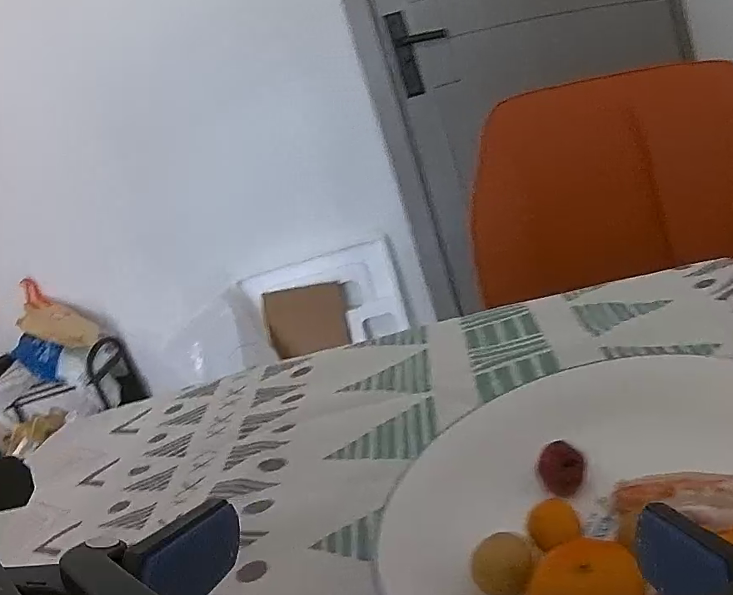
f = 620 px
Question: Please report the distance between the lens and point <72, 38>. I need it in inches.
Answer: 63.6

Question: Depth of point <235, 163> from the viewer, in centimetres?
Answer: 169.7

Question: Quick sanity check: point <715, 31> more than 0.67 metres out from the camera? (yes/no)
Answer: Yes

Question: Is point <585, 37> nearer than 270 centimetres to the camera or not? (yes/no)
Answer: Yes

